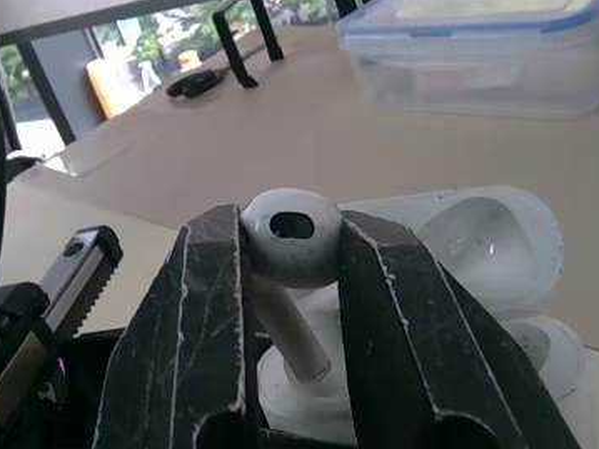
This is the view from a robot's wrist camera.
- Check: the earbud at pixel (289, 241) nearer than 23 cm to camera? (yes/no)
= yes
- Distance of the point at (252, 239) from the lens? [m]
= 0.093
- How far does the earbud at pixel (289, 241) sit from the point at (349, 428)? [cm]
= 3.4
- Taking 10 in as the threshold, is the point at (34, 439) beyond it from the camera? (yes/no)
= no
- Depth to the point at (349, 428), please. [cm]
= 10.7
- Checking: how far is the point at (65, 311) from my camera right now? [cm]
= 14.6
